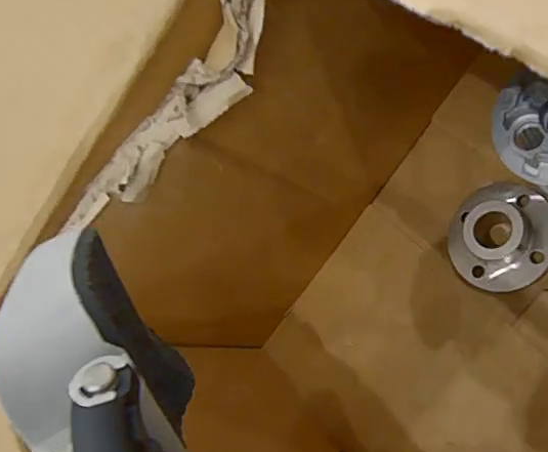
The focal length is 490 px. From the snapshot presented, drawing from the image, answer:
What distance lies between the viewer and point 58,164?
0.19 meters

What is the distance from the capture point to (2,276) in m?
0.20

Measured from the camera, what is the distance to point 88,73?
191 millimetres

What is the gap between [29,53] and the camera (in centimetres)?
20.8

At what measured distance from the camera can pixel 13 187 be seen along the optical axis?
20.6cm

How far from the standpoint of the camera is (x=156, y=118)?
0.631 ft

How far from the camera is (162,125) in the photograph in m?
0.19

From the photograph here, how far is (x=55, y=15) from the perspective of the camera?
7.97 inches
